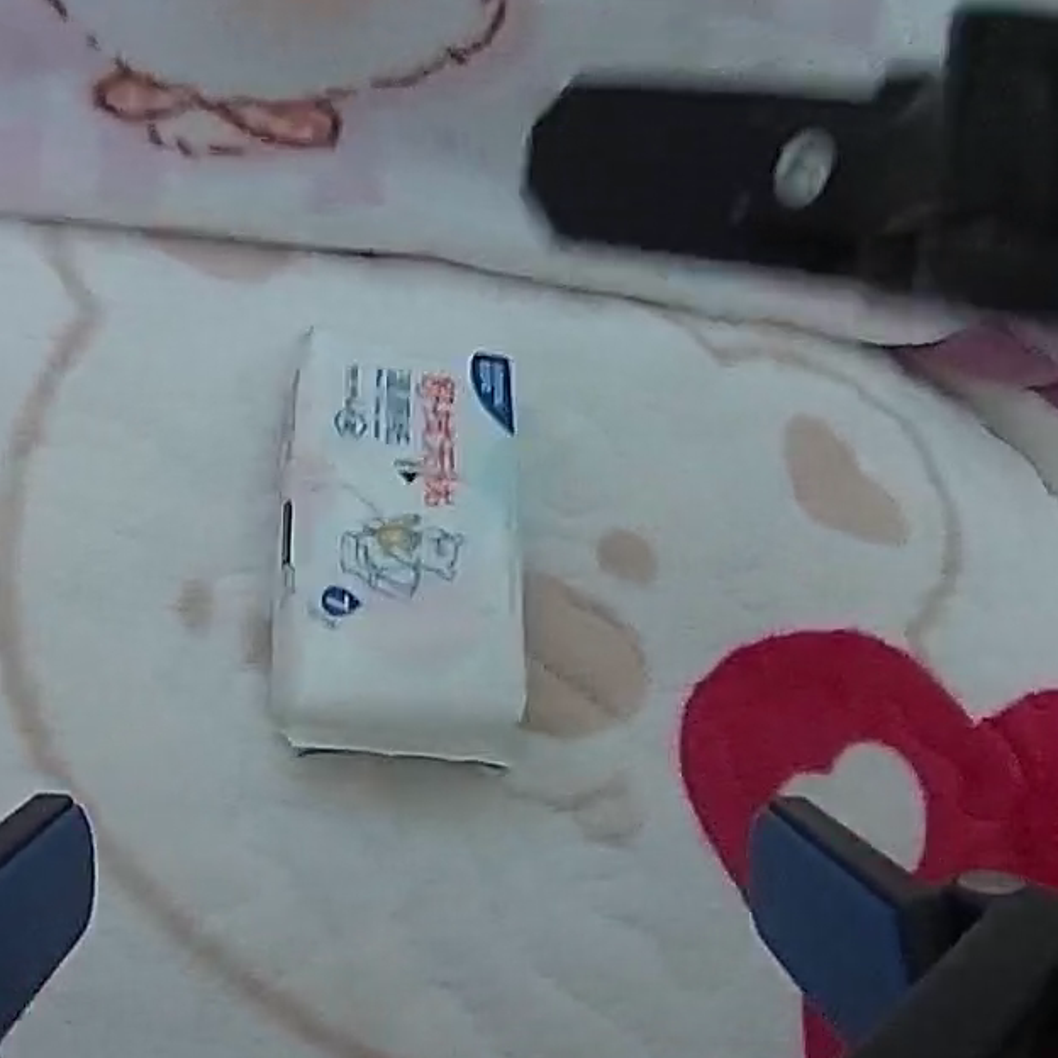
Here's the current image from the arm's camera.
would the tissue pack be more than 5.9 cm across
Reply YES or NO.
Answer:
NO.
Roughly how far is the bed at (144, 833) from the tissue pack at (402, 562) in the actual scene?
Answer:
Approx. 6.7 cm.
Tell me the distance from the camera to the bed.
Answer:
Approx. 20.8 cm.
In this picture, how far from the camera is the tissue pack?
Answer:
Approx. 22.9 cm.
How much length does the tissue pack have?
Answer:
Approx. 7.9 cm.
